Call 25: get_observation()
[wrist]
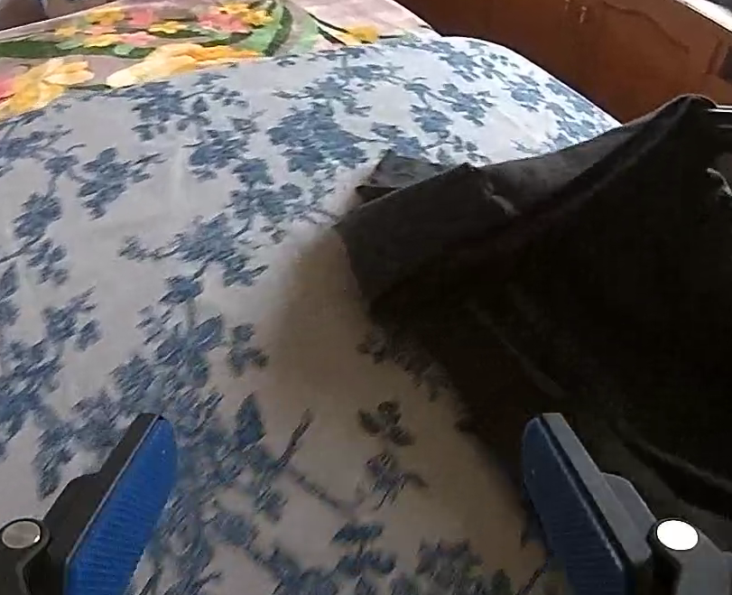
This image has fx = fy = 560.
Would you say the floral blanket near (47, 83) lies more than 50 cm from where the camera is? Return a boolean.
true
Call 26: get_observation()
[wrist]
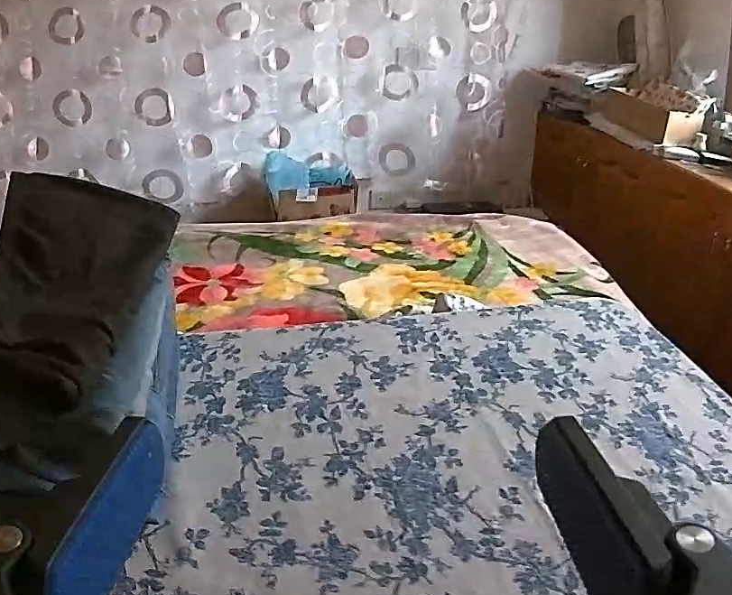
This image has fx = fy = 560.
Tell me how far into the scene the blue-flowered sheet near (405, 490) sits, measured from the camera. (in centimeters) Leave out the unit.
36.8
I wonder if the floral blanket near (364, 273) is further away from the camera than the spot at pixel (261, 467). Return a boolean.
true
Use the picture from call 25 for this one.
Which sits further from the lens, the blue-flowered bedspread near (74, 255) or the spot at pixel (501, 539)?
blue-flowered bedspread near (74, 255)
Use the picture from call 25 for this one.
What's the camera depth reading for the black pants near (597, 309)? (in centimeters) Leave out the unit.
21.0
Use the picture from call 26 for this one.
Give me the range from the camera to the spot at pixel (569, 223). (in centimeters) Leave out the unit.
211.0
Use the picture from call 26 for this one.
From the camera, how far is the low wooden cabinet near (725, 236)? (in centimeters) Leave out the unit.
139.0
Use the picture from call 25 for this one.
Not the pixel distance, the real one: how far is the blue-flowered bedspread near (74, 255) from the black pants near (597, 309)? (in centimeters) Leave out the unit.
21.6
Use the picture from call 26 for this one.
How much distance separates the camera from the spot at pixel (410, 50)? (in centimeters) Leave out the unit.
197.4
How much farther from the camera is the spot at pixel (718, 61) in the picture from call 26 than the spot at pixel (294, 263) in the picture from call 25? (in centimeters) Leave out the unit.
140.9
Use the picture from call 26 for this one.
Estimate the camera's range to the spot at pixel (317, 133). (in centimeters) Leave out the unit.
205.6
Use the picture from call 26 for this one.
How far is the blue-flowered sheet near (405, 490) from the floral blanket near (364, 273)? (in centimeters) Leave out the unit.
89.2
